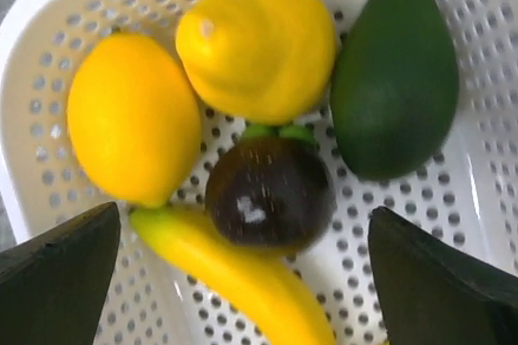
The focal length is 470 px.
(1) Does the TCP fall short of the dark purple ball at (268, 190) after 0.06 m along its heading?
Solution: No
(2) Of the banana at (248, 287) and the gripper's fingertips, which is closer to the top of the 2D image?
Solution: The gripper's fingertips
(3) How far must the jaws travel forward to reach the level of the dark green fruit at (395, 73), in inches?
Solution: 3.1 in
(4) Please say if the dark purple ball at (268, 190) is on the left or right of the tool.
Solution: Right
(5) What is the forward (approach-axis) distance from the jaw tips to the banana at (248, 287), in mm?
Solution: 25 mm
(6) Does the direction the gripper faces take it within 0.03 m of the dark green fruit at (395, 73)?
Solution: No
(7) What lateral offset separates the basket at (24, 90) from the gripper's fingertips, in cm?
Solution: 10.3 cm to the left
